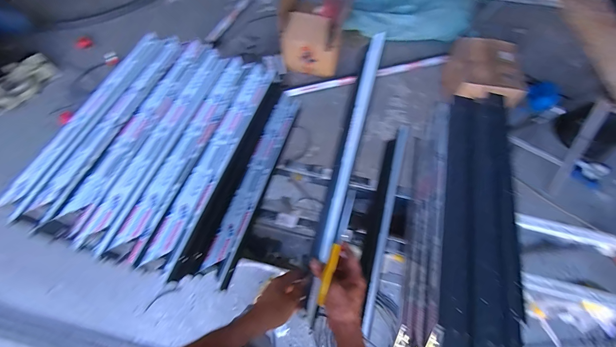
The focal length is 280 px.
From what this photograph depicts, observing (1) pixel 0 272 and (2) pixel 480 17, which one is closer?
(1) pixel 0 272

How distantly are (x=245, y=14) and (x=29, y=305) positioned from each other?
92.89 inches

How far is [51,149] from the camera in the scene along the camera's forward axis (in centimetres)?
63.1

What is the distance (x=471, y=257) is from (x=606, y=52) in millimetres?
1779

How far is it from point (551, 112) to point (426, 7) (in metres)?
1.314

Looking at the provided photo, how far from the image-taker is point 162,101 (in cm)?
71.3

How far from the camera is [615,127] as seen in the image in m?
1.587

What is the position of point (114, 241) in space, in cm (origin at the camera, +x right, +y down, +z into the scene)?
(-38.3, 13.4, 54.7)

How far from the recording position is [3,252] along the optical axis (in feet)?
4.538

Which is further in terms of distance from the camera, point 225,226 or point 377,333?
point 377,333

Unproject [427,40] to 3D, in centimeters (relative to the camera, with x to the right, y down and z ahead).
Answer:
(88.7, -98.7, 206.3)

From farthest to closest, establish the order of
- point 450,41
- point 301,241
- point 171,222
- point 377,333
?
point 450,41 → point 377,333 → point 301,241 → point 171,222

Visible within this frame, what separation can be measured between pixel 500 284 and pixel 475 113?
0.374 m

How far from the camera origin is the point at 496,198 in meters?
0.565

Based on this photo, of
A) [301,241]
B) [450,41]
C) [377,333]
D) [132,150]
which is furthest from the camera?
[450,41]

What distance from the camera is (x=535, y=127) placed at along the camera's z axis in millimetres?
1681

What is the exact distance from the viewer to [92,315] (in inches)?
52.55

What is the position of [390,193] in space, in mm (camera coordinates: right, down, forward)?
(216, 51, 731)

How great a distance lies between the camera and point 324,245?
513 millimetres

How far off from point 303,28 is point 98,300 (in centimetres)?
186.5

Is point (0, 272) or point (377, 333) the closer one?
point (377, 333)

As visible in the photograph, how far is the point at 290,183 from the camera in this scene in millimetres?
1612

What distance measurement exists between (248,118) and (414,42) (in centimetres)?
187.5
